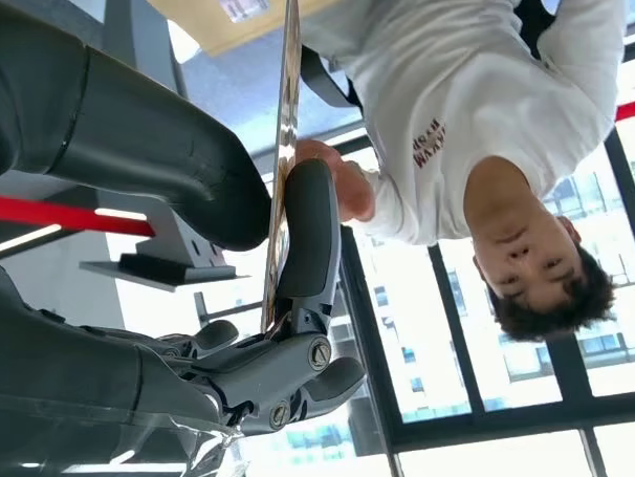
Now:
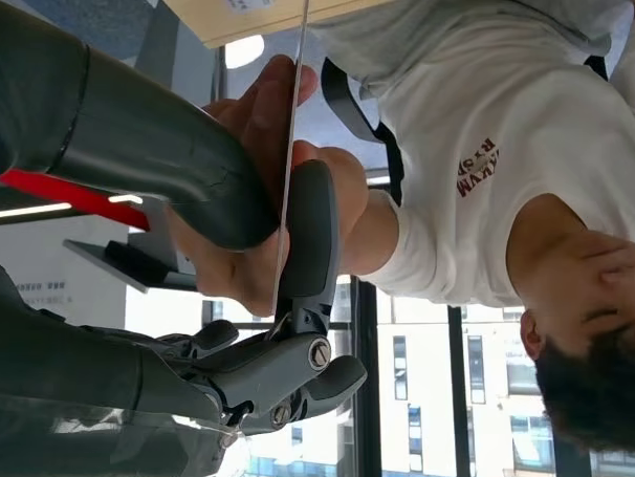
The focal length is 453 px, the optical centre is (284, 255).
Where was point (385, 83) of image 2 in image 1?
[351, 58]
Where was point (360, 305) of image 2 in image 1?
[347, 265]
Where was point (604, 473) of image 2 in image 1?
[589, 364]
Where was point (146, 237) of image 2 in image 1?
[153, 243]
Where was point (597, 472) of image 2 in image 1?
[586, 364]
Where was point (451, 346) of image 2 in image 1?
[437, 279]
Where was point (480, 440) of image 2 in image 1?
[477, 362]
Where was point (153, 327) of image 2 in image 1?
[149, 331]
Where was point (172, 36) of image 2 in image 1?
[126, 43]
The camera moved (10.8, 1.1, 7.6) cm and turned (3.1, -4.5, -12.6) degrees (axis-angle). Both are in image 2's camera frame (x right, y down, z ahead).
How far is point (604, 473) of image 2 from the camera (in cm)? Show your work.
Same point in image 1: (589, 364)
Lens distortion: small
With the camera's turn undone = (589, 364) rotated by (-3.1, 4.5, 12.6) degrees = (613, 471)
Disparity in x = 613 - 604 = 9 px, too small to triangulate
Estimated depth ≈ 266.3 cm
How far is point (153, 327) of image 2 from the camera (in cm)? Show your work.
Same point in image 1: (149, 331)
Lens distortion: small
With the camera's turn undone = (149, 331) rotated by (-3.1, 4.5, 12.6) degrees = (170, 327)
Disparity in x = 170 - 153 = 17 px
Pixels from centre = 170 - 284 = -114 px
Depth = (focal length · move right - pixels from centre · move ahead) / disparity = (453 · 10.8 - (-114) · 7.6) / 17 = (4892.4 - (-866.4)) / 17 = 5758.8 / 17 = 338.8 cm
